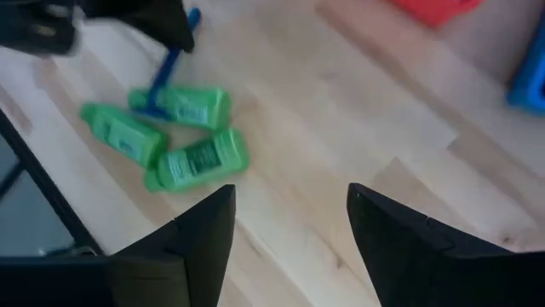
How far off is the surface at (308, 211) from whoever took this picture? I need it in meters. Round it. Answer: I'd say 0.24 m.
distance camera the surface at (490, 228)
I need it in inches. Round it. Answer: Approximately 8 in.
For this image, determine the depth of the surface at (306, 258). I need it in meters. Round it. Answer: It's about 0.24 m away.
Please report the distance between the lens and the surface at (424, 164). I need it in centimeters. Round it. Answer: Depth: 21 cm.
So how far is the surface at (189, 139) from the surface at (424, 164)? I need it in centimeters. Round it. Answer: About 20 cm apart.
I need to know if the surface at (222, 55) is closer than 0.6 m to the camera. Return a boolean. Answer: True
